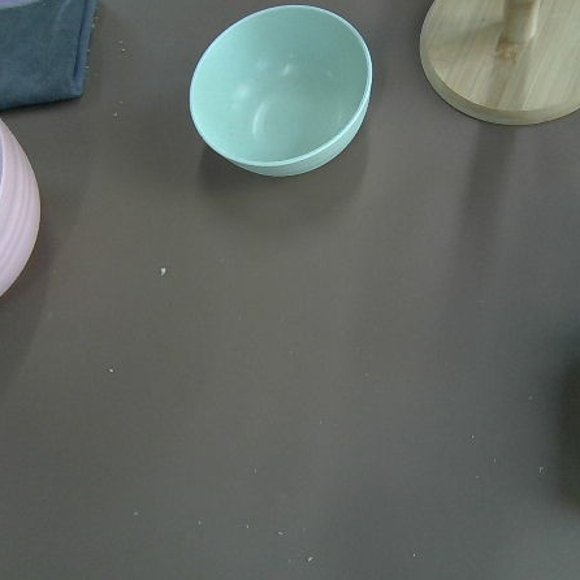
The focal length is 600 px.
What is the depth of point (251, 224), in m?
0.459
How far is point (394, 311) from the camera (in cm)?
41.5
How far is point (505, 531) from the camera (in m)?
0.358
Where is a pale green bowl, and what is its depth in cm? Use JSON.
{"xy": [280, 92], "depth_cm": 47.6}
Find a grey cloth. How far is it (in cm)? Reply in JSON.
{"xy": [31, 39], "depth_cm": 55.5}
